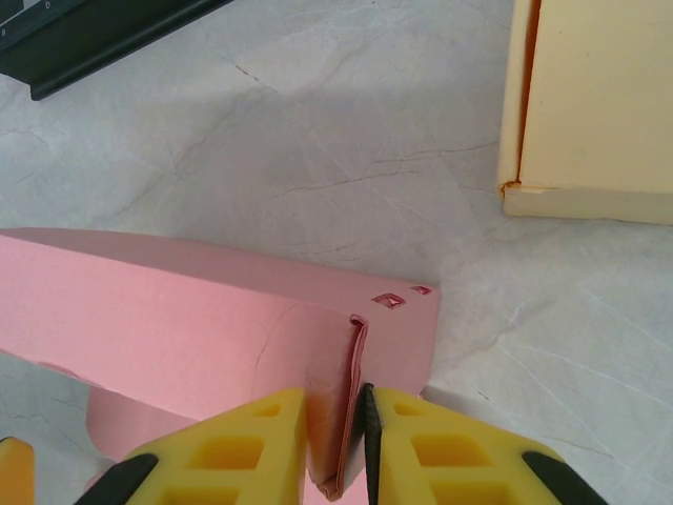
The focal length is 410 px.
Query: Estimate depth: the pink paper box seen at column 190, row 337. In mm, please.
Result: Somewhere near 102 millimetres.
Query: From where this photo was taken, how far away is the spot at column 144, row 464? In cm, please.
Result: Depth: 6.0 centimetres.
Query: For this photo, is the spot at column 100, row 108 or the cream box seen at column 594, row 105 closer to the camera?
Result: The cream box seen at column 594, row 105, by the look of it.
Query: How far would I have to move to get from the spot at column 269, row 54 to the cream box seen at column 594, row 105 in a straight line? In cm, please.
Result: My estimate is 15.7 centimetres.
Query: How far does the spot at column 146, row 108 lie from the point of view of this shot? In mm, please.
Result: 247 millimetres or so.
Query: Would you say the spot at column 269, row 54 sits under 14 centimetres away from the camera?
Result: nope
